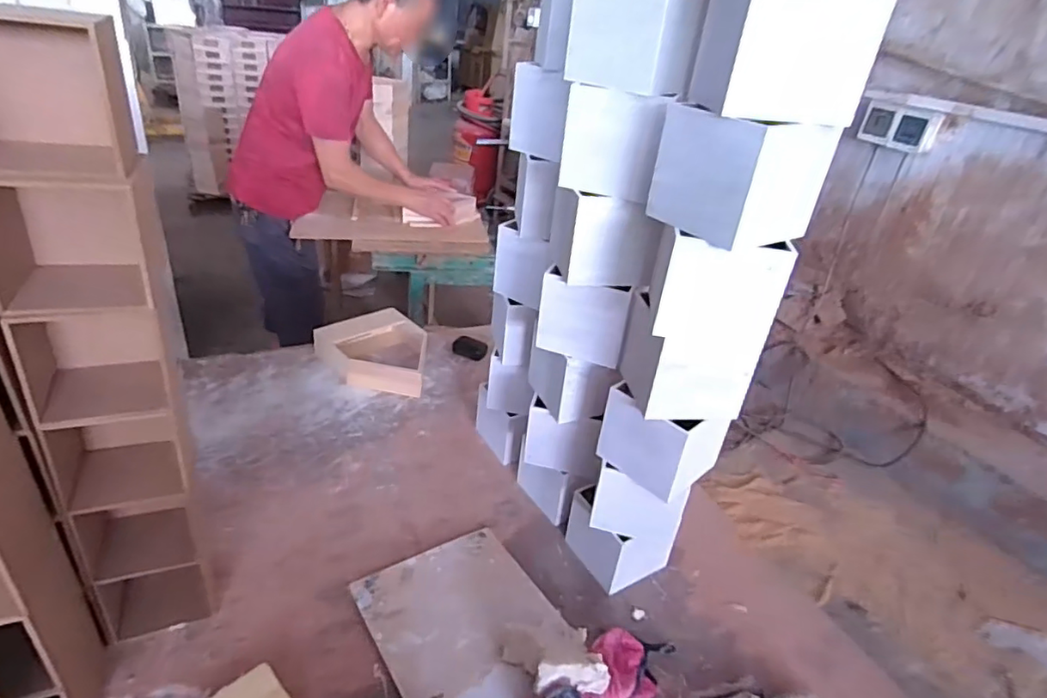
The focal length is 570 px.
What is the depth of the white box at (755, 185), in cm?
55.2
